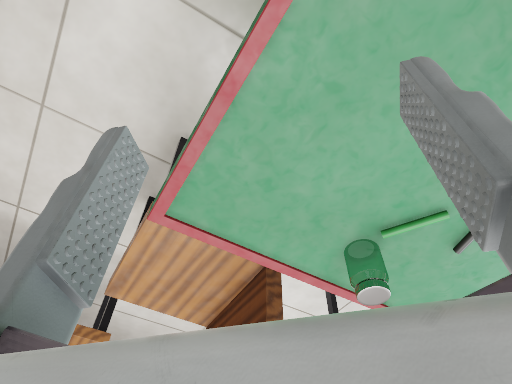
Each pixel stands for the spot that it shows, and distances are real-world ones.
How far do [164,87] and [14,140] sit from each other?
684 millimetres

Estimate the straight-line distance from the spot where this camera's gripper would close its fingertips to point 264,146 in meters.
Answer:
0.44

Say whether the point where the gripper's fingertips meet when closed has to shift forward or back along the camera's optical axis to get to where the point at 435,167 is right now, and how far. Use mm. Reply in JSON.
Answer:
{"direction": "back", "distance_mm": 33}

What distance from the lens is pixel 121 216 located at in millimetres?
130

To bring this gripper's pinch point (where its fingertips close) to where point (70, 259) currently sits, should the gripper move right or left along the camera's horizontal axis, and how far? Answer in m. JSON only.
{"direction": "left", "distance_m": 0.053}

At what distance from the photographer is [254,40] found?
472 millimetres

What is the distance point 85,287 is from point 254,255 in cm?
64.4

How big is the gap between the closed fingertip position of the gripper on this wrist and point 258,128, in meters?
0.42

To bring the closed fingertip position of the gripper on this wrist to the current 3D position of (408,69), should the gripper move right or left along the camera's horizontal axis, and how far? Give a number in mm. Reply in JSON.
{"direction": "right", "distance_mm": 49}

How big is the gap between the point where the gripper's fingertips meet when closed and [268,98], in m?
0.40

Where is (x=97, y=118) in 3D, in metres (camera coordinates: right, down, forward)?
(-0.611, -0.283, 1.406)

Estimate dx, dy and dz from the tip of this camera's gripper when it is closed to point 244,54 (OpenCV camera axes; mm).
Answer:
(-17, -154, 340)

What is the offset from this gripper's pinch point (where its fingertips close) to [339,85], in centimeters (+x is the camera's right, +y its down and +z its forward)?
(11.6, -12.3, 37.3)

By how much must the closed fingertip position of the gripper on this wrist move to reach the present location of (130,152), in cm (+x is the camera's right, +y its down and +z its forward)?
(-5.1, 1.2, 0.0)

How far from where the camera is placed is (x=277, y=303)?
108.3cm

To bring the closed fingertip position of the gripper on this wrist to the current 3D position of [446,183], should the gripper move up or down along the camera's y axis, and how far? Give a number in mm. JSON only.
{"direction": "down", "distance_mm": 26}

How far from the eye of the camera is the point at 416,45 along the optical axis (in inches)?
18.91

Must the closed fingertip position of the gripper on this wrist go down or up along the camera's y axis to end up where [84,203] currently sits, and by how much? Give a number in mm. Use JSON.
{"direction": "down", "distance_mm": 32}

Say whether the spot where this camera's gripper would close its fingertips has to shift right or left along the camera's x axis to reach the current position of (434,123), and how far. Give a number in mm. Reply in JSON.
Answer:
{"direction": "right", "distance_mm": 48}

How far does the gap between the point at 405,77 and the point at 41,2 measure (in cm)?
137.7
